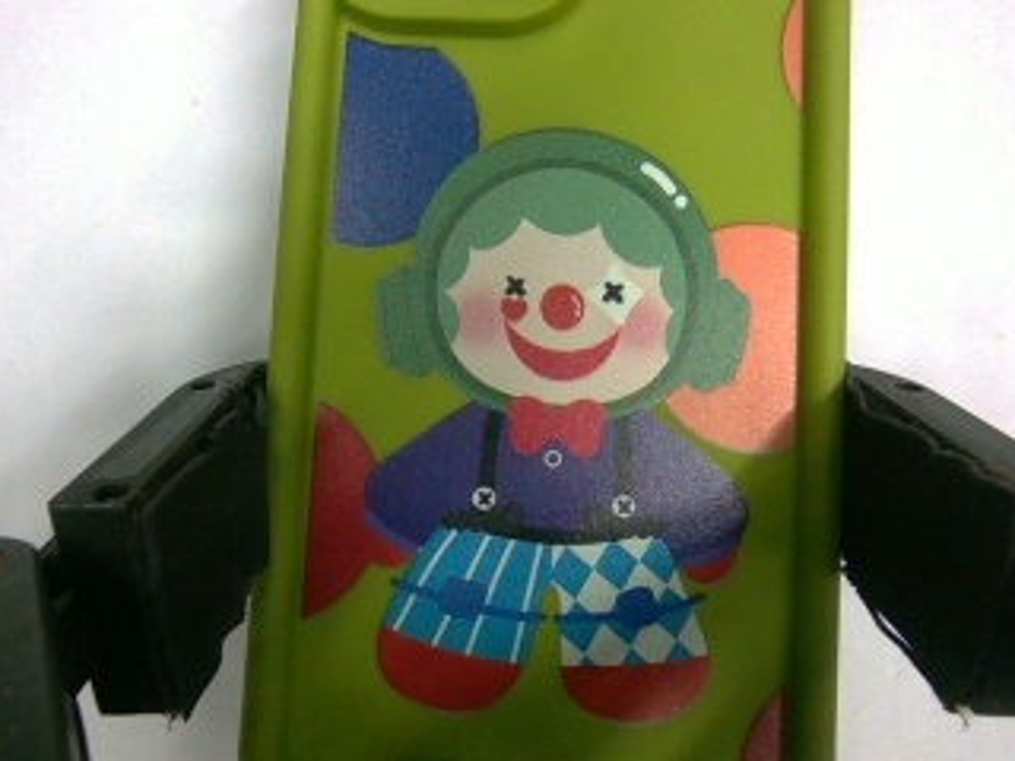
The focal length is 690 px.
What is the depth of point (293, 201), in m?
0.084
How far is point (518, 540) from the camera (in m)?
0.082
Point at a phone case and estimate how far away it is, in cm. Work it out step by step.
Pixel: (547, 591)
Opposite edges: (270, 375), (838, 385)
Apparent span = sqrt((838 - 270)**2 + (385 - 375)**2) = 568 px
Real span ~ 6.8 cm
Distance = focal length * real span / apparent span = 690 * 6.8 / 568 = 8.3 cm
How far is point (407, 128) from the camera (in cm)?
8.6
